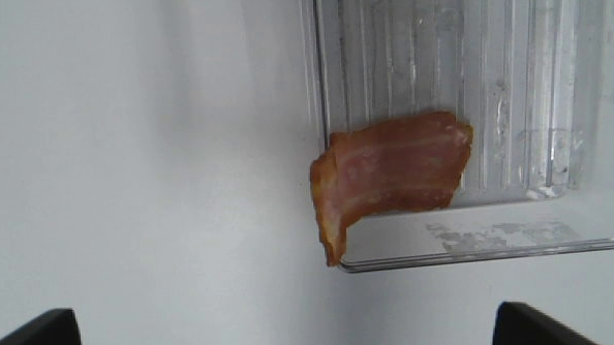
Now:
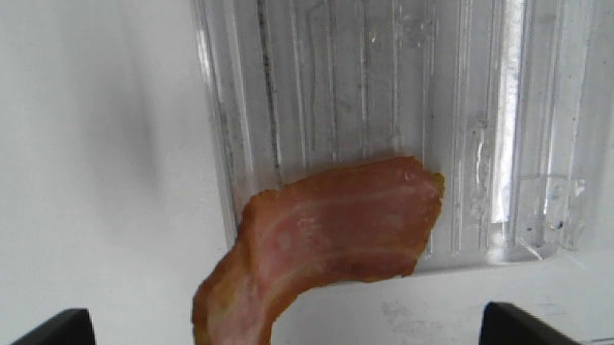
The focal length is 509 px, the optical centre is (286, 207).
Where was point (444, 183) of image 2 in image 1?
[473, 132]
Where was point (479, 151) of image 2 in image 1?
[498, 108]
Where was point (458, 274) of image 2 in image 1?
[485, 208]
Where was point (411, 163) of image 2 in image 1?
[448, 117]
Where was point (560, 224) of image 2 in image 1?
[565, 169]
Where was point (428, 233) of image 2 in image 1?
[461, 173]
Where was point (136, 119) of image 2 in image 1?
[247, 83]
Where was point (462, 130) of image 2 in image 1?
[486, 93]
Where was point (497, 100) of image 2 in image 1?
[512, 70]
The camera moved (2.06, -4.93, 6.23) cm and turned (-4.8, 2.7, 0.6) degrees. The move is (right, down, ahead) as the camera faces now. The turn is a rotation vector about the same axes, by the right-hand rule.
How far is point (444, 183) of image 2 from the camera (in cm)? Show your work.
Same point in image 1: (473, 132)
Lens distortion: small
With the camera's turn undone = (473, 132) rotated by (4.8, -2.7, -0.6) degrees = (448, 88)
Parallax in y = 88 - 183 = -95 px
Pixels from centre = 88 - 207 = -119 px
Depth = (focal length * move down - pixels from centre * move ahead) / parallax = (509 * (-4.93) - (-119) * 6.23) / (-95) = (-2509.37 - (-741.37)) / (-95) = -1768 / (-95) = 18.6 cm
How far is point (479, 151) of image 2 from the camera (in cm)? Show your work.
Same point in image 1: (498, 108)
Lens distortion: small
With the camera's turn undone = (498, 108) rotated by (4.8, -2.7, -0.6) degrees = (473, 63)
Parallax in y = 63 - 151 = -88 px
Pixels from centre = 63 - 207 = -144 px
Depth = (focal length * move down - pixels from centre * move ahead) / parallax = (509 * (-4.93) - (-144) * 6.23) / (-88) = (-2509.37 - (-897.12)) / (-88) = -1612.25 / (-88) = 18.3 cm
